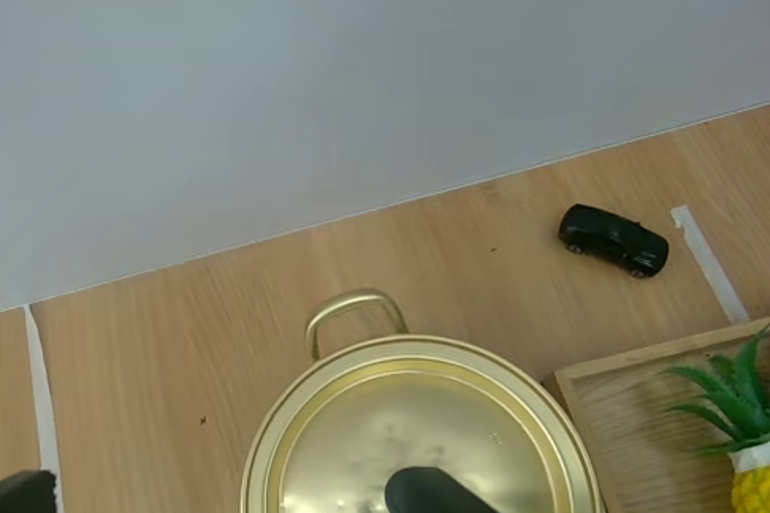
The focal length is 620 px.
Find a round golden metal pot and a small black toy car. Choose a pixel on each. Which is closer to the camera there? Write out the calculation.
Round golden metal pot: pixel (403, 399), depth: about 32.0 cm
Small black toy car: pixel (599, 233), depth: about 38.9 cm
Compare the depths: 32.0 < 38.9
Closer: round golden metal pot
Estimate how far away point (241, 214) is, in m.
0.406
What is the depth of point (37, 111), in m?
0.284
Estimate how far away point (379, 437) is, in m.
0.313
